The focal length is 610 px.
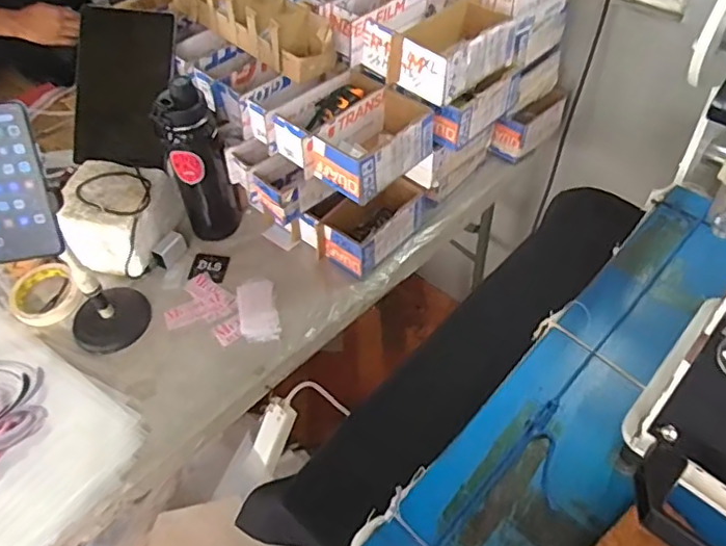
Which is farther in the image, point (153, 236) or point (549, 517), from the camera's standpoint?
point (153, 236)

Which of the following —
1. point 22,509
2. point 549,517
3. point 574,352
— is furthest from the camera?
point 22,509

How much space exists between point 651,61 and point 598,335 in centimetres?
62.8

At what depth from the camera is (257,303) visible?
92.4cm

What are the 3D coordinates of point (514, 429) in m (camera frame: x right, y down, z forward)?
(0.141, 0.142, 0.573)

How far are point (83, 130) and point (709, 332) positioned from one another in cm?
113.0

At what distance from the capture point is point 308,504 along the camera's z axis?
2.053 ft

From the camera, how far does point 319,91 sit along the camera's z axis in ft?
2.889

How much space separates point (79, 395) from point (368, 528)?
506mm

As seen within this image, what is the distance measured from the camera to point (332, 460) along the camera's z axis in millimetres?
643

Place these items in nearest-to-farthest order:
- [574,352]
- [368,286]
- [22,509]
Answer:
[574,352] → [22,509] → [368,286]

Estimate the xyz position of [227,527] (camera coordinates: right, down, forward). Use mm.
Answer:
(-194, 362, 907)

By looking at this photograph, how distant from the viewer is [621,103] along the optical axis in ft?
3.579

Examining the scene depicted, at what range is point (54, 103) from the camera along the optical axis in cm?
136.5

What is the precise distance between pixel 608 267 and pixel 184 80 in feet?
1.975

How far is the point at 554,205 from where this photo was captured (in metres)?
0.879

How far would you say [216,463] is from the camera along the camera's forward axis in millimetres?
1066

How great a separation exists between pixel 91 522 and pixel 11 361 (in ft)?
0.938

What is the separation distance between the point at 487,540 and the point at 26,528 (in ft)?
1.764

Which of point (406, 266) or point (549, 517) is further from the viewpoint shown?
point (406, 266)

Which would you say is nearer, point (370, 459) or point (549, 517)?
point (549, 517)

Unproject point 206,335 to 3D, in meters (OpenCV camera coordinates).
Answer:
(-0.226, 0.087, 0.890)

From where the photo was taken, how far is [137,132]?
1.248 metres
